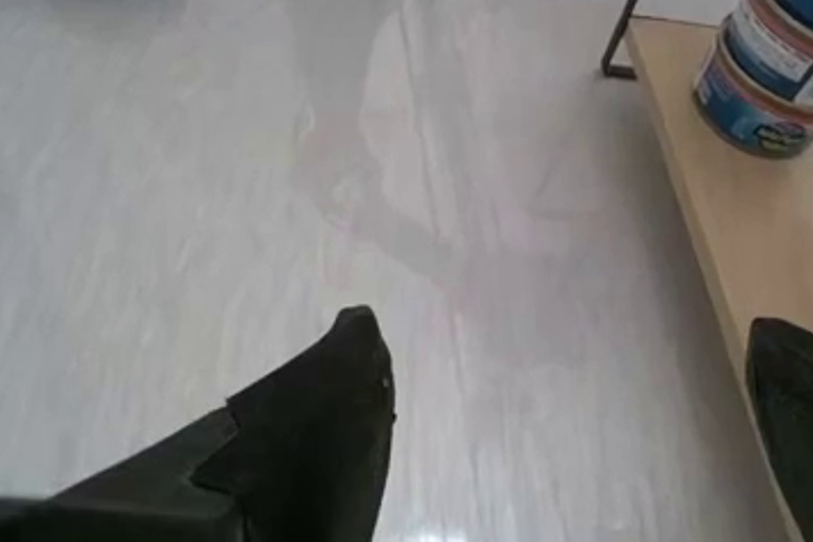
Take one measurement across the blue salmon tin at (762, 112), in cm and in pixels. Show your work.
Actual size ~ 7.4 cm
Edges: (703, 71), (809, 146)
Size in pixels = sqrt((809 - 703)**2 + (146 - 71)**2) = 130 px
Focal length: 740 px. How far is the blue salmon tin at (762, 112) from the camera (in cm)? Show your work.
Depth = focal length * actual size / size in pixels = 740 * 7.4 / 130 = 42.1 cm
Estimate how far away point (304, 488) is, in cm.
6.9
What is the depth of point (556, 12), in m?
0.55
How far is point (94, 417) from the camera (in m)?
0.30
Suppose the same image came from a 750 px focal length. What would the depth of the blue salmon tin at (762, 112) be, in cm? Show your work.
Depth = focal length * actual size / size in pixels = 750 * 7.4 / 130 = 42.7 cm
